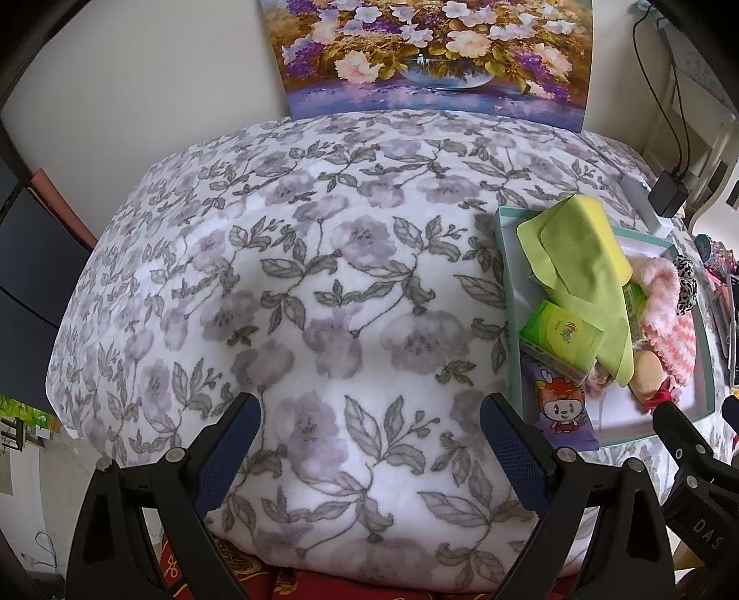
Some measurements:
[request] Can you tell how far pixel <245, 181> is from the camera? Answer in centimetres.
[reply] 38.8
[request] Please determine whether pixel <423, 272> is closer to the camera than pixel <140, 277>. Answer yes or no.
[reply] Yes
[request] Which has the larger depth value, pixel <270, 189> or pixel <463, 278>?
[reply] pixel <270, 189>
